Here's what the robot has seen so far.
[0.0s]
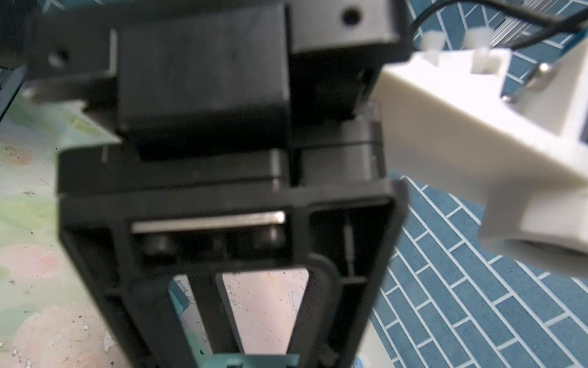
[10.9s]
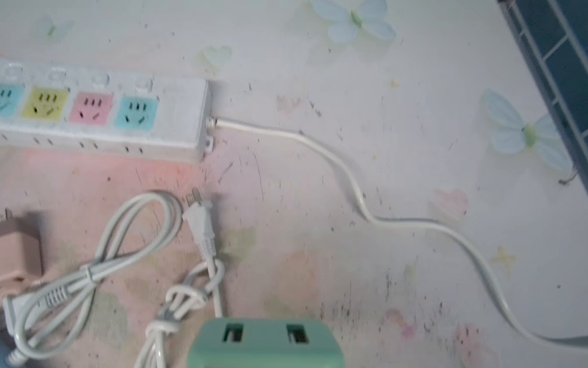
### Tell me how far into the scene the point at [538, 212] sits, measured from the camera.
about 13.1 inches

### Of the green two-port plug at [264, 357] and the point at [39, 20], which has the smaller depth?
the green two-port plug at [264, 357]

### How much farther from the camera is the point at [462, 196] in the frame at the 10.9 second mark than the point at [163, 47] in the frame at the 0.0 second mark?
10.9 inches

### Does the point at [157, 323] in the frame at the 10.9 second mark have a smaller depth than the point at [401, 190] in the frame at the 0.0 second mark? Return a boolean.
false

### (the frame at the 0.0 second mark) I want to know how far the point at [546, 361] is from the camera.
about 20.2 inches

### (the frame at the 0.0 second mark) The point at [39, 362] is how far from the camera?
about 6.5 inches

